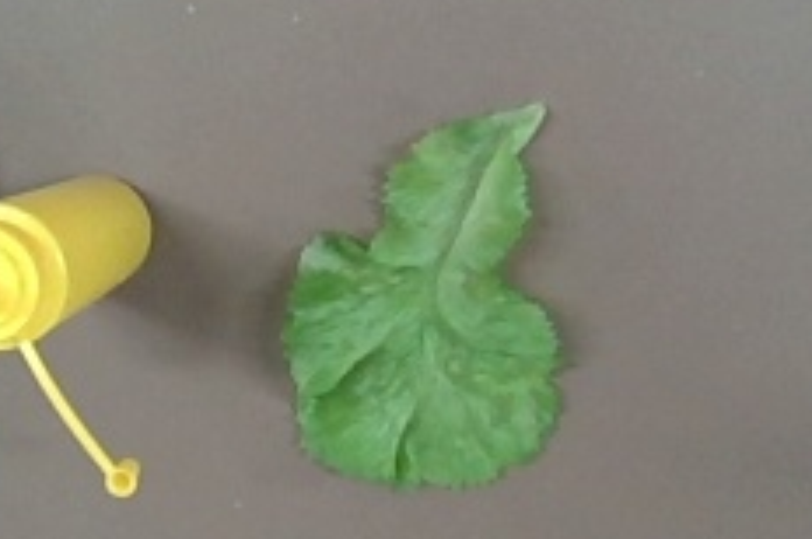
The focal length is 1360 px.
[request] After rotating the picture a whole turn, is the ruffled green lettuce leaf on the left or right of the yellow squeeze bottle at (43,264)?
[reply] Right
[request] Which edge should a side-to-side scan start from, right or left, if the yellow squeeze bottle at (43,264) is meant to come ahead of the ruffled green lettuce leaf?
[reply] Left
